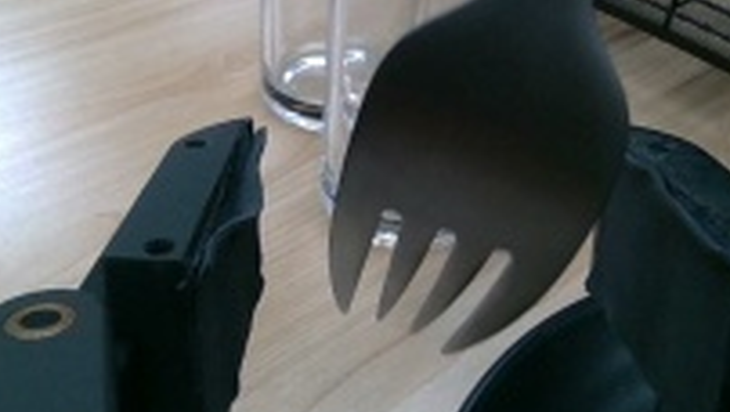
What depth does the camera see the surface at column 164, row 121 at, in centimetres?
30.3 centimetres.
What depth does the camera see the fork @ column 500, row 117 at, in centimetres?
7.4 centimetres.
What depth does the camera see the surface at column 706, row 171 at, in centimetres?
8.8 centimetres.
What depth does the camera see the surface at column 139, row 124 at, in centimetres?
30.0 centimetres.
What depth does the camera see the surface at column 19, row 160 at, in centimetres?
27.8 centimetres.
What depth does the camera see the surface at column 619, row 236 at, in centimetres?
9.4 centimetres.
